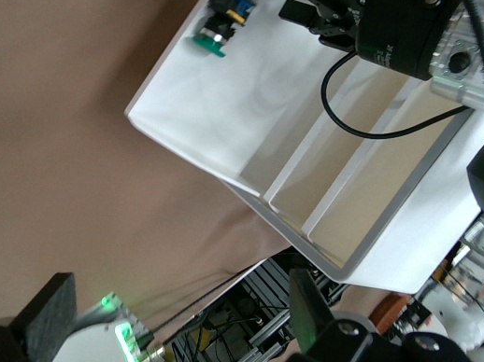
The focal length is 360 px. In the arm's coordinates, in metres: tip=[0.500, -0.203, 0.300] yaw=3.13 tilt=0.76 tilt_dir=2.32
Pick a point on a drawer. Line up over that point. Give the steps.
Drawer: pixel (214, 101)
Going straight down, the gripper lands at: (33, 63)
Offset right in the image ≈ 0.175 m
Offset up in the image ≈ -0.066 m
Image right, in the arm's axes = (cos(yaw), sin(yaw)) = (cos(3.13), sin(3.13)) = (-1.000, 0.012)
Image up, in the arm's axes = (-sin(yaw), cos(yaw)) = (-0.012, -1.000)
Move = offset right · image right + offset up · image up = 0.175 · (-1.000, 0.012) + (-0.066) · (-0.012, -1.000) = (-0.174, 0.068) m
Goal = tip + move = (0.500, -0.203) + (-0.174, 0.068) = (0.326, -0.135) m
Length of the move = √((-0.174)² + 0.068²) = 0.187 m
Lined up before the move (within 0.02 m)? 0.187 ≥ 0.02, so no
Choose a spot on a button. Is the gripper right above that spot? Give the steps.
Button: pixel (222, 7)
Going straight down, the gripper lands at: (33, 63)
Offset right in the image ≈ 0.157 m
Offset up in the image ≈ 0.055 m
Image right, in the arm's axes = (cos(yaw), sin(yaw)) = (cos(3.13), sin(3.13)) = (-1.000, 0.012)
Image up, in the arm's axes = (-sin(yaw), cos(yaw)) = (-0.012, -1.000)
Move = offset right · image right + offset up · image up = 0.157 · (-1.000, 0.012) + 0.055 · (-0.012, -1.000) = (-0.158, -0.053) m
Goal = tip + move = (0.500, -0.203) + (-0.158, -0.053) = (0.342, -0.256) m
Length of the move = √((-0.158)² + (-0.053)²) = 0.167 m
Lined up (within 0.02 m)? 0.167 ≥ 0.02, so no
